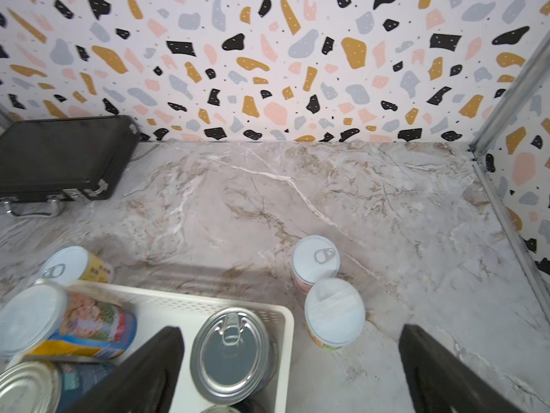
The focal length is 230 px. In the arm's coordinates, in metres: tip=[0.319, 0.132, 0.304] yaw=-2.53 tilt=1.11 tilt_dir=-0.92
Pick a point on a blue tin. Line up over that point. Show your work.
Blue tin: at (231, 352)
Going straight down, the gripper lands at: (309, 375)
Error right in the image: about -0.082 m
Error up in the image: about 0.014 m
Image right, in the arm's axes = (cos(yaw), sin(yaw)) = (cos(-2.53), sin(-2.53)) = (-0.819, -0.574)
Image up, in the arm's axes = (-sin(yaw), cos(yaw)) = (0.574, -0.819)
Move = error right * image right + error up * image up = -0.082 * (-0.819, -0.574) + 0.014 * (0.574, -0.819) = (0.075, 0.036) m
Goal = tip + move = (0.319, 0.132) + (0.075, 0.036) = (0.394, 0.168) m
Distance to move = sqrt(0.075^2 + 0.036^2) = 0.083 m
Lined up to begin with (within 0.02 m)? 0.083 >= 0.02, so no
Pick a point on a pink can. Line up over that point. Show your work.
Pink can: at (316, 261)
Going straight down, the gripper lands at: (309, 375)
Error right in the image: about 0.016 m
Error up in the image: about 0.133 m
Image right, in the arm's axes = (cos(yaw), sin(yaw)) = (cos(-2.53), sin(-2.53)) = (-0.819, -0.574)
Image up, in the arm's axes = (-sin(yaw), cos(yaw)) = (0.574, -0.819)
Move = error right * image right + error up * image up = 0.016 * (-0.819, -0.574) + 0.133 * (0.574, -0.819) = (0.063, -0.118) m
Goal = tip + move = (0.319, 0.132) + (0.063, -0.118) = (0.382, 0.014) m
Distance to move = sqrt(0.063^2 + (-0.118)^2) = 0.134 m
Lined up to begin with (within 0.02 m)? 0.134 >= 0.02, so no
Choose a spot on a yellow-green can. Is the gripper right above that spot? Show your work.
Yellow-green can: at (334, 315)
Going straight down, the gripper lands at: (309, 375)
Error right in the image: about 0.035 m
Error up in the image: about 0.055 m
Image right, in the arm's axes = (cos(yaw), sin(yaw)) = (cos(-2.53), sin(-2.53)) = (-0.819, -0.574)
Image up, in the arm's axes = (-sin(yaw), cos(yaw)) = (0.574, -0.819)
Move = error right * image right + error up * image up = 0.035 * (-0.819, -0.574) + 0.055 * (0.574, -0.819) = (0.003, -0.065) m
Goal = tip + move = (0.319, 0.132) + (0.003, -0.065) = (0.322, 0.067) m
Distance to move = sqrt(0.003^2 + (-0.065)^2) = 0.065 m
Lined up (within 0.02 m)? 0.065 >= 0.02, so no
